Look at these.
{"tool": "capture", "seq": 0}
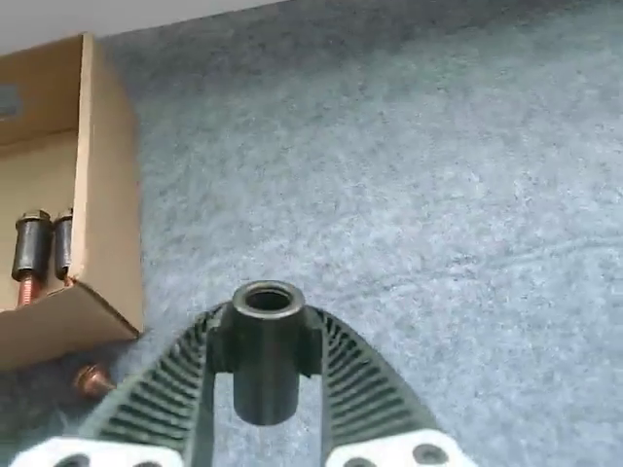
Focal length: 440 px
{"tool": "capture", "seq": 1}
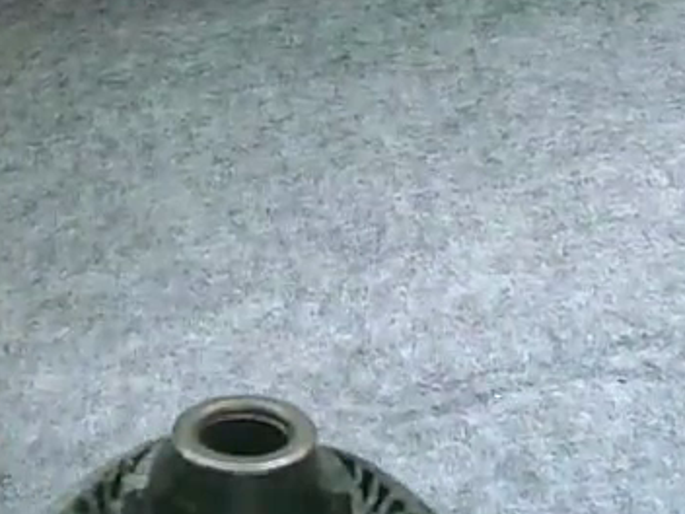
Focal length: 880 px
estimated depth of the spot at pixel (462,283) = 26cm.
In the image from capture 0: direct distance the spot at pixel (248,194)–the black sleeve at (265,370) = 18cm.
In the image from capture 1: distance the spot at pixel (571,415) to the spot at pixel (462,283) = 5cm.
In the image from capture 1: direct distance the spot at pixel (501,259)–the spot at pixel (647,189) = 5cm.
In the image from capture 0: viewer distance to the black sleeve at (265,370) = 11cm.
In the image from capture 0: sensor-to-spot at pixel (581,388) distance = 20cm.
